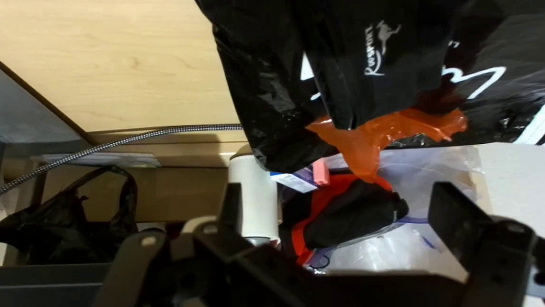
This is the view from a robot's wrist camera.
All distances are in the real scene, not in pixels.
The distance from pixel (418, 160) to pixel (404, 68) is 23 centimeters.
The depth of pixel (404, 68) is 28 centimeters.
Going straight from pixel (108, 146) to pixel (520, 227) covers 40 centimeters.
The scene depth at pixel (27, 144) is 42 centimeters.
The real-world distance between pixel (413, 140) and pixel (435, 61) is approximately 17 centimeters.
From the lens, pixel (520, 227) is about 11 centimeters away.
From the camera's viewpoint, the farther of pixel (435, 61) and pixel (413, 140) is pixel (413, 140).
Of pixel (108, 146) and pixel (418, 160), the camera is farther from pixel (418, 160).
